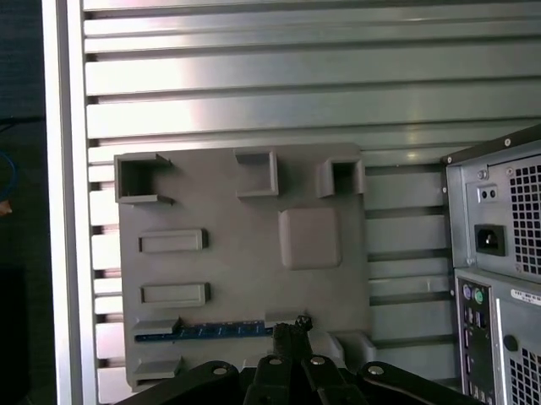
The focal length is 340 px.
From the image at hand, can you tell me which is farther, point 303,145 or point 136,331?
point 303,145

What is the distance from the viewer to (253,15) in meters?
0.310

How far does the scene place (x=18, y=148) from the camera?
113.0cm

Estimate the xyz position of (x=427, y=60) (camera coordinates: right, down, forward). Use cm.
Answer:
(14.8, -13.8, 31.2)

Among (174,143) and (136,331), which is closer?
(136,331)

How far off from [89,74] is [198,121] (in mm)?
111

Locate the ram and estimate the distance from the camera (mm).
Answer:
(203, 330), 278 mm

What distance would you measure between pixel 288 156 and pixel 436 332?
0.210 meters

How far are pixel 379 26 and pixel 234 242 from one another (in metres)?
0.242

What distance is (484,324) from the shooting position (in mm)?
262

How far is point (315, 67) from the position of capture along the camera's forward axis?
1.014 ft

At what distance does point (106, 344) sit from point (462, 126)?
383mm

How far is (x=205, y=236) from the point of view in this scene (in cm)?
29.5

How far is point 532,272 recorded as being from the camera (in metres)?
0.227

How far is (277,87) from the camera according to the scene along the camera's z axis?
0.308 meters

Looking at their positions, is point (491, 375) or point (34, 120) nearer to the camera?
point (491, 375)

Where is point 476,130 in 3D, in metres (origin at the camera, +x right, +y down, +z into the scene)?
(0.194, -0.072, 0.311)

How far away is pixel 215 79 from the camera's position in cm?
30.7
